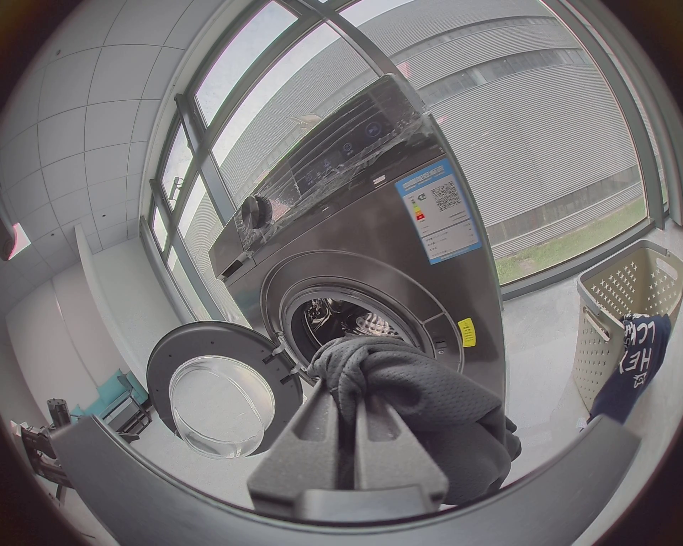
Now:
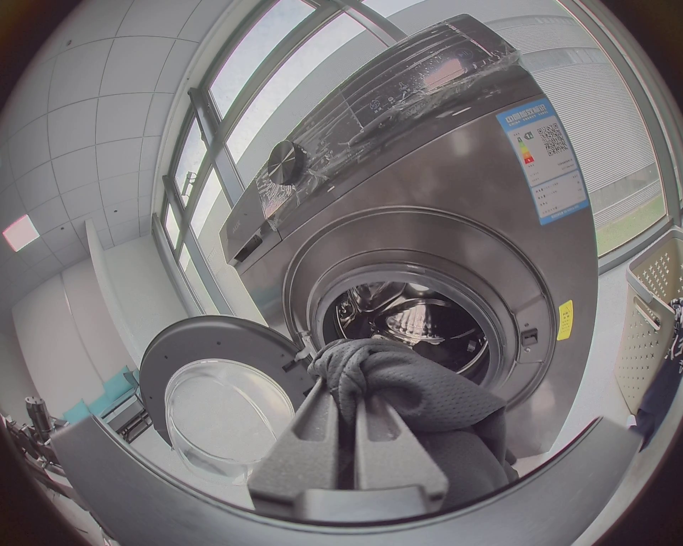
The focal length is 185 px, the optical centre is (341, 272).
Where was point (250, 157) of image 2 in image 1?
[234, 163]
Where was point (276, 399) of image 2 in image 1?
[259, 386]
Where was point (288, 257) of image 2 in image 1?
[262, 277]
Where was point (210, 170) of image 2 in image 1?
[196, 176]
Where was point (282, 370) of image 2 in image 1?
[263, 362]
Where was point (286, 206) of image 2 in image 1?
[257, 243]
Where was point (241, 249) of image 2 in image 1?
[226, 268]
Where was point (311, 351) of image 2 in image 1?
[285, 347]
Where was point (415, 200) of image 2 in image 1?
[341, 246]
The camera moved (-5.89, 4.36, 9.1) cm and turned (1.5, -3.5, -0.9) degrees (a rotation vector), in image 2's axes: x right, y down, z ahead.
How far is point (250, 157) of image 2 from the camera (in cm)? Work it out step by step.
Match in image 1: (234, 163)
Lens distortion: too large to triangulate
Depth ≈ 123.3 cm
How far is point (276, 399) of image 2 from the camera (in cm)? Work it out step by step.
Match in image 1: (259, 386)
Lens distortion: too large to triangulate
Depth ≈ 32.2 cm
